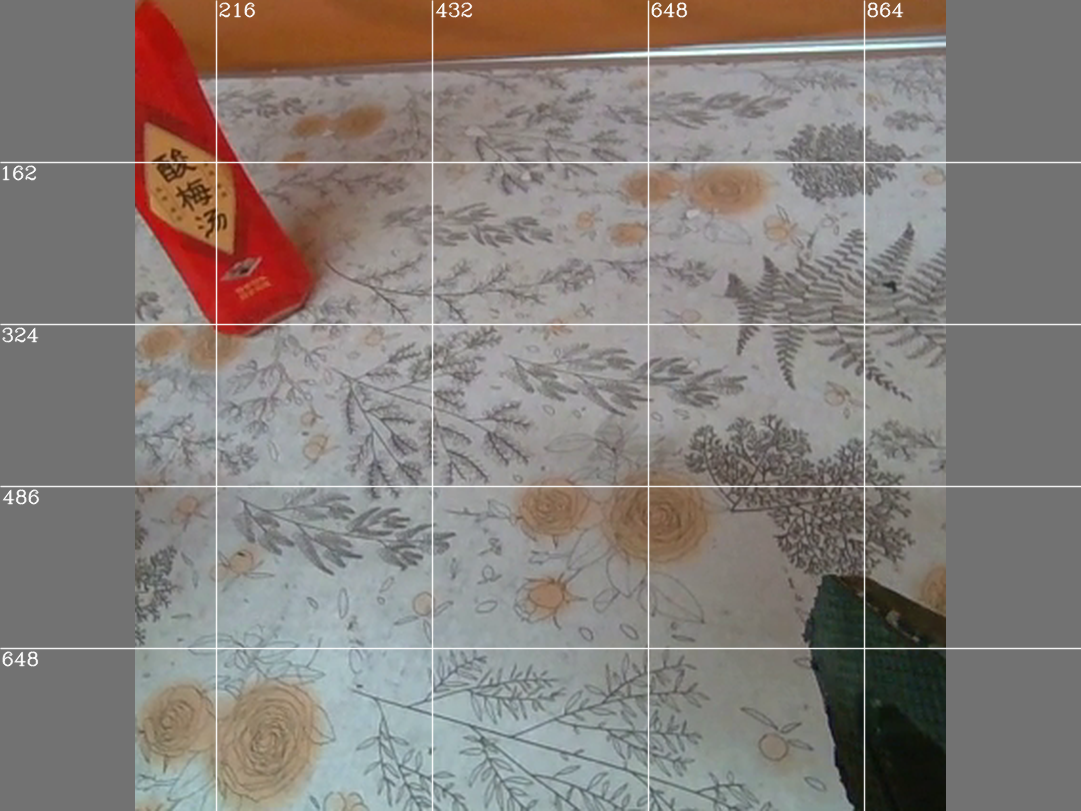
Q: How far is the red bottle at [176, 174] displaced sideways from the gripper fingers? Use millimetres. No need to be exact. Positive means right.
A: -125
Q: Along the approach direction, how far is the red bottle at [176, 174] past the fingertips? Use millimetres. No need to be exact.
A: 269
